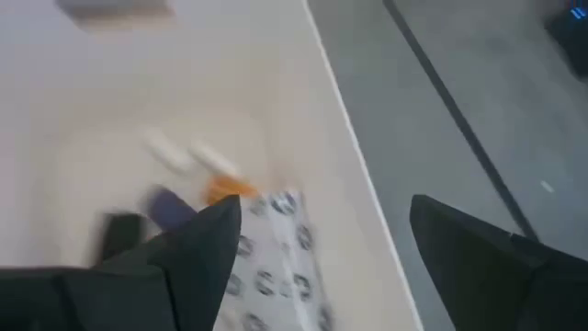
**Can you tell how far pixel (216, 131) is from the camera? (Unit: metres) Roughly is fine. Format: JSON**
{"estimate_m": 0.38}

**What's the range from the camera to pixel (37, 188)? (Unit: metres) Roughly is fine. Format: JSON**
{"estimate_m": 0.32}

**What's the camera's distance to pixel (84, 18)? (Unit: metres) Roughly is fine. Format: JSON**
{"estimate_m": 0.24}

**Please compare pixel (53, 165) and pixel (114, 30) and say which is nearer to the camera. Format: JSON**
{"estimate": "pixel (114, 30)"}

